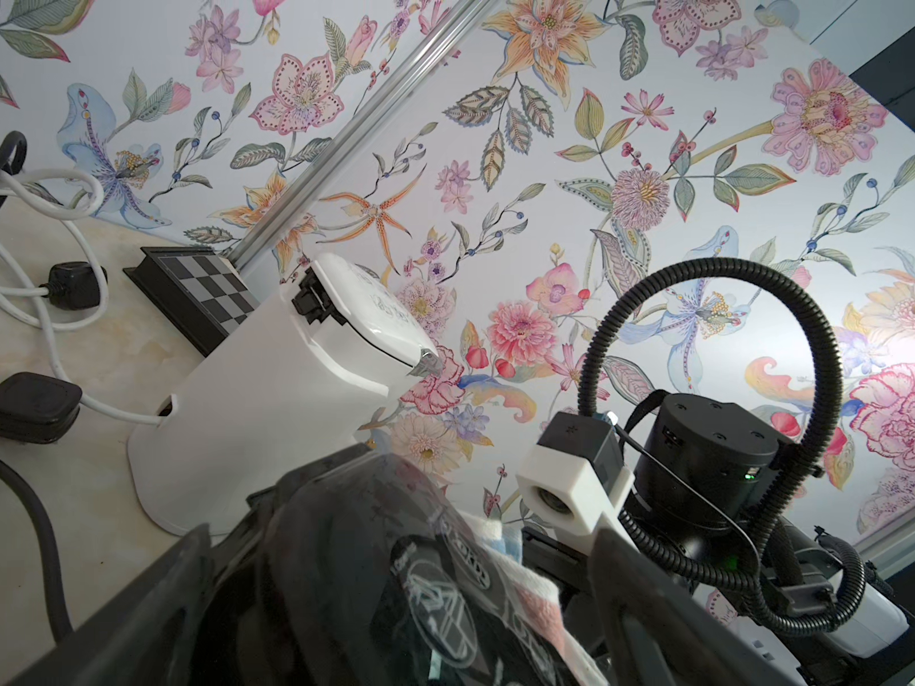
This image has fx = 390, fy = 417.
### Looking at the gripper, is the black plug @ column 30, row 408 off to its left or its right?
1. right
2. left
2. left

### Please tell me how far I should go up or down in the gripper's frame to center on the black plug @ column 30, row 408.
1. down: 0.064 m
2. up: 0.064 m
1. down: 0.064 m

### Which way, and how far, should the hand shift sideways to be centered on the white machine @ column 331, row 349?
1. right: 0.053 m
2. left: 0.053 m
2. left: 0.053 m

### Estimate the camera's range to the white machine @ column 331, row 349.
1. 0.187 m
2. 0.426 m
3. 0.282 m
3. 0.282 m

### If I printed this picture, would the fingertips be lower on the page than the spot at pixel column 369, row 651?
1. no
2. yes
1. no

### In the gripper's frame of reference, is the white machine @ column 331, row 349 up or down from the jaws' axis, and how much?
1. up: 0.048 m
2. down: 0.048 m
2. down: 0.048 m

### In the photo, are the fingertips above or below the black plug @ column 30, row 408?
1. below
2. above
1. below

